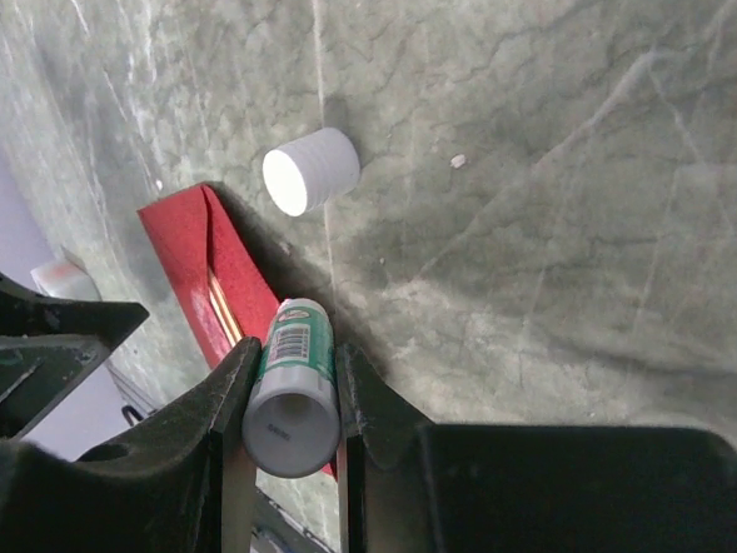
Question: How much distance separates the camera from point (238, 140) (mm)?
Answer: 200 millimeters

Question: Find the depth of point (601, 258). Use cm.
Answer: 11.5 centimeters

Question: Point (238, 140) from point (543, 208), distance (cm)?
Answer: 12.3 centimeters

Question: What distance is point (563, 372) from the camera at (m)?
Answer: 0.137 meters

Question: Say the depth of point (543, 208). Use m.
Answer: 0.120 meters

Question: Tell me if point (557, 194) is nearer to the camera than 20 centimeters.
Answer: Yep

